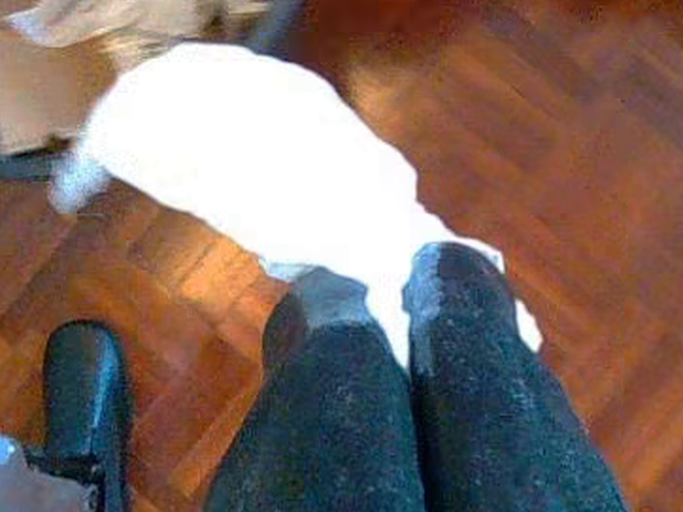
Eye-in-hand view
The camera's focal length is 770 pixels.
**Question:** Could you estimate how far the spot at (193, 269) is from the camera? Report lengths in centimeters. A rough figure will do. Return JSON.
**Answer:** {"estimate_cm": 66}

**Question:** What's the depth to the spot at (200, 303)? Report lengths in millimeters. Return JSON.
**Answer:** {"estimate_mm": 660}

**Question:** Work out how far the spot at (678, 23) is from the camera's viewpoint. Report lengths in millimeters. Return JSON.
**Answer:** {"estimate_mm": 652}

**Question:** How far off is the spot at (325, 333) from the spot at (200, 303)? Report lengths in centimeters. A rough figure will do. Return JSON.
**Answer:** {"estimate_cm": 60}

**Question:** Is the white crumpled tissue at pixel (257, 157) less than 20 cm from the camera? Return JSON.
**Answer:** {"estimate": true}

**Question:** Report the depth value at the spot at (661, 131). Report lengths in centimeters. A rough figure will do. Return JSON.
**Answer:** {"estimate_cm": 66}

